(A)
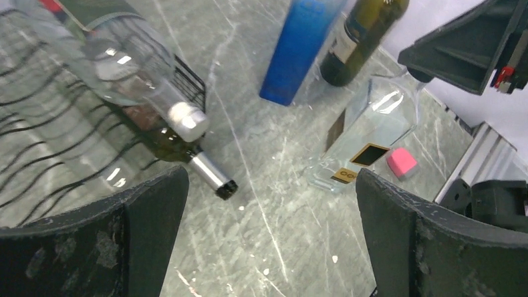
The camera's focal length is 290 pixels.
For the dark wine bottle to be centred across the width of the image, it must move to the right.
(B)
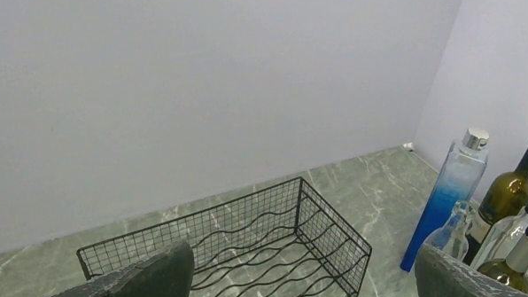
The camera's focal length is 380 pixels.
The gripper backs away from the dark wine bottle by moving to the left.
